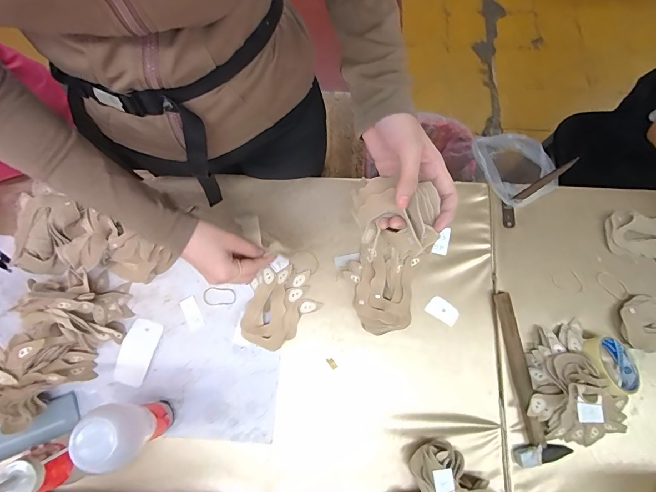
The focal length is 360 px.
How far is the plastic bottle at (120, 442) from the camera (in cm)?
47.2
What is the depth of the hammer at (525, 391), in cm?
56.5
